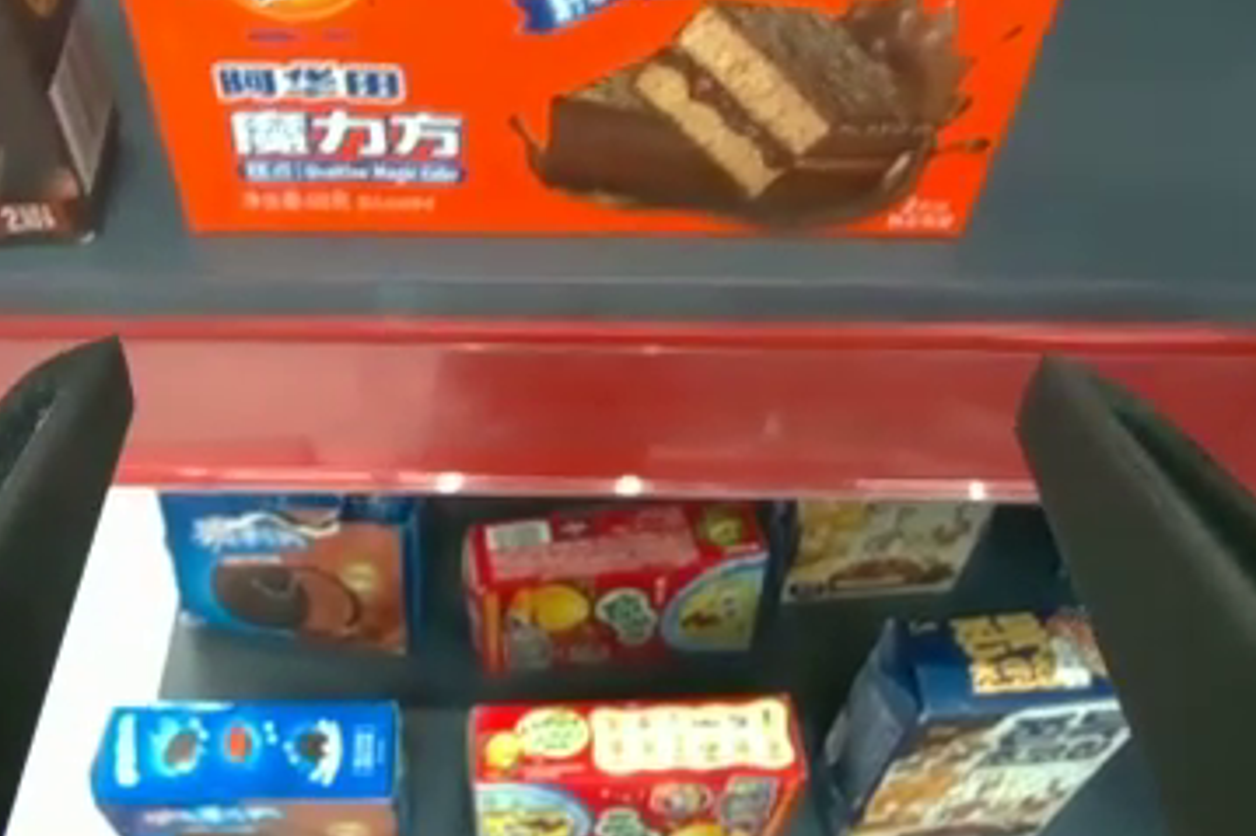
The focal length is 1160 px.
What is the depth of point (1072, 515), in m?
0.12
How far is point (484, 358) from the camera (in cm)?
22.6
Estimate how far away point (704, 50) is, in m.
0.20
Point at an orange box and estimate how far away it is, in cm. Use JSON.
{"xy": [540, 22], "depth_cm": 19.6}
